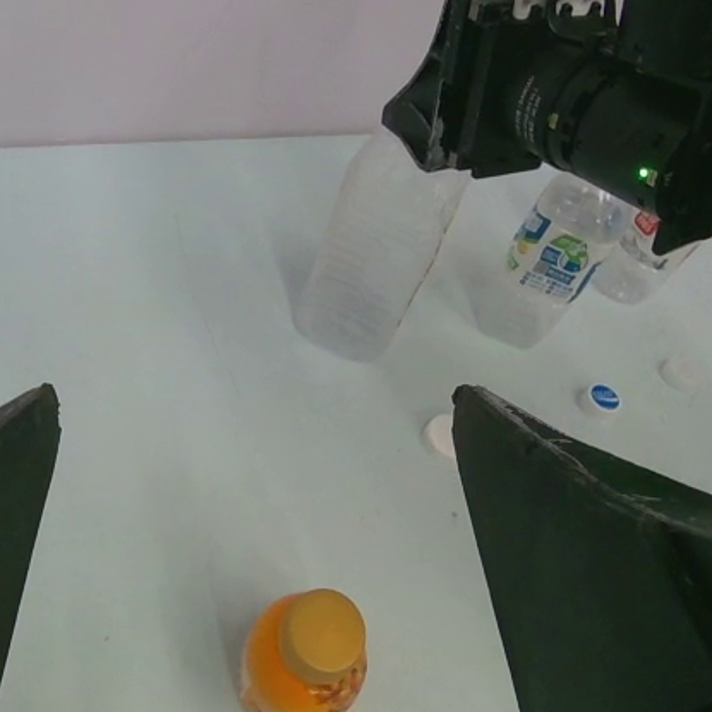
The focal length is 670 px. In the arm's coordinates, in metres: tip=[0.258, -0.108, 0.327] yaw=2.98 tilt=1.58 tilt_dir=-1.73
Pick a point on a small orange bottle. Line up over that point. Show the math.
Small orange bottle: pixel (304, 659)
Spot straight below the gripper: (188, 700)
Offset right in the picture ~ 0.048 m
Offset up in the picture ~ -0.002 m
Picture right, in the arm's axes = (cos(yaw), sin(yaw)) = (cos(2.98), sin(2.98)) = (-0.987, 0.161)
Picture up, in the arm's axes = (-sin(yaw), cos(yaw)) = (-0.161, -0.987)
Move = offset right * picture right + offset up * picture up = 0.048 * (-0.987, 0.161) + (-0.002) * (-0.161, -0.987) = (-0.047, 0.010) m
Target = tip + move = (0.258, -0.108) + (-0.047, 0.010) = (0.211, -0.098) m
Distance to move = sqrt((-0.047)**2 + 0.010**2) = 0.048 m
Lined up before moving (within 0.02 m)? 0.048 >= 0.02, so no
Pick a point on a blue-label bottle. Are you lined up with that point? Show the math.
Blue-label bottle: pixel (549, 261)
Spot straight below the gripper: (188, 700)
Offset right in the picture ~ 0.259 m
Offset up in the picture ~ 0.295 m
Picture right, in the arm's axes = (cos(yaw), sin(yaw)) = (cos(2.98), sin(2.98)) = (-0.987, 0.161)
Picture up, in the arm's axes = (-sin(yaw), cos(yaw)) = (-0.161, -0.987)
Move = offset right * picture right + offset up * picture up = 0.259 * (-0.987, 0.161) + 0.295 * (-0.161, -0.987) = (-0.303, -0.249) m
Target = tip + move = (0.258, -0.108) + (-0.303, -0.249) = (-0.045, -0.357) m
Distance to move = sqrt((-0.303)**2 + (-0.249)**2) = 0.392 m
Lined up (within 0.02 m)? 0.392 >= 0.02, so no
